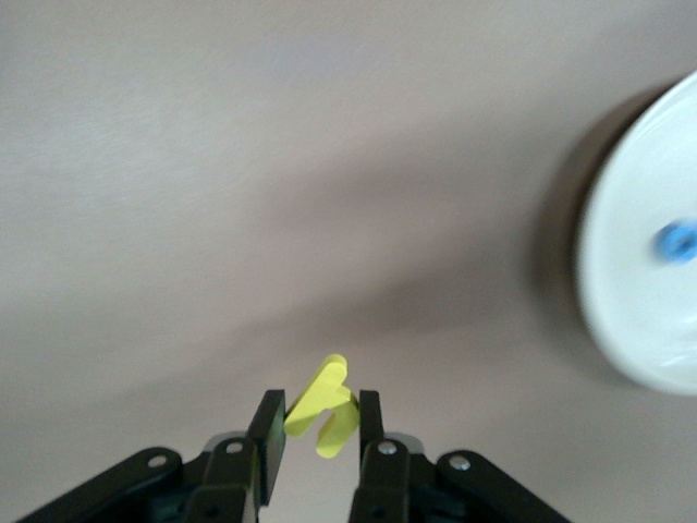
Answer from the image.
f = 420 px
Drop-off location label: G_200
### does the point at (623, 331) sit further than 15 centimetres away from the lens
yes

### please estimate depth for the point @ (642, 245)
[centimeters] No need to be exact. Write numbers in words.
twenty-five centimetres

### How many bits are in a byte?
Eight bits

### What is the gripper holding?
A small yellow piece

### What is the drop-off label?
G_200

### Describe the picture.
A black gripper holds a small yellow piece above a plain pale surface, with a round white dish holding a small blue item at the right edge.

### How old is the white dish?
I can't tell its age from a photo.

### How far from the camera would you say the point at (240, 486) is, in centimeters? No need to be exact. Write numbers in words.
ten centimetres

